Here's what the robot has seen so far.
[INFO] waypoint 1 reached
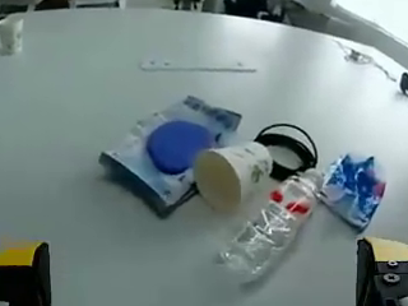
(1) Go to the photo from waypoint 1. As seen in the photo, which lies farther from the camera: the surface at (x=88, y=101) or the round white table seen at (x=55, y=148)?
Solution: surface at (x=88, y=101)
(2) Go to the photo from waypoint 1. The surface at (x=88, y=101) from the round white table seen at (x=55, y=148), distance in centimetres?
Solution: 12.9
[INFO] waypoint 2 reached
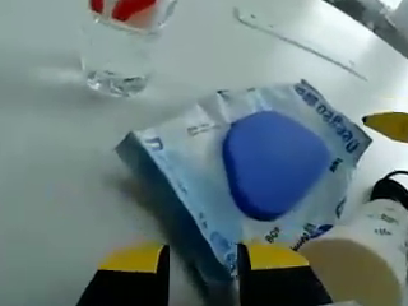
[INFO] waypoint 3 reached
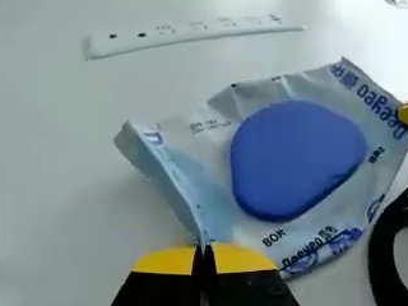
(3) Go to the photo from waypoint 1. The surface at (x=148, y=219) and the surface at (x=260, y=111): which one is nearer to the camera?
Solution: surface at (x=148, y=219)
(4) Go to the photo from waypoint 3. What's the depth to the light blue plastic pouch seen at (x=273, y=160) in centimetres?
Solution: 16.3
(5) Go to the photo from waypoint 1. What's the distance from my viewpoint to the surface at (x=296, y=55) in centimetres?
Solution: 87.3
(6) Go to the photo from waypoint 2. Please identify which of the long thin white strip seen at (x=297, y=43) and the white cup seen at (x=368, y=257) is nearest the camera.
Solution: white cup
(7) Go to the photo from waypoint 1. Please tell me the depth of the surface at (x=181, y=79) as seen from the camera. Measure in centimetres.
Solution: 54.6
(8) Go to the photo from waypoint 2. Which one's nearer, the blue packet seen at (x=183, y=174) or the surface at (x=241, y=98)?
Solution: blue packet seen at (x=183, y=174)
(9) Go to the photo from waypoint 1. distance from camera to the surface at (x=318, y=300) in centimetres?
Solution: 24.3
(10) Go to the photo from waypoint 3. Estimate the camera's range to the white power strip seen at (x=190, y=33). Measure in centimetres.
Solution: 29.4
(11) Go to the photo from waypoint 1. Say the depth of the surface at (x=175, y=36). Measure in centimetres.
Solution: 75.8
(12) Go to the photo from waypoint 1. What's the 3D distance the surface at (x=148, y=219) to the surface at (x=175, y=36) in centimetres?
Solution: 63.5
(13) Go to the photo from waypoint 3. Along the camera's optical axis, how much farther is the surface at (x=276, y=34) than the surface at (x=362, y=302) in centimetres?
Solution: 19.3
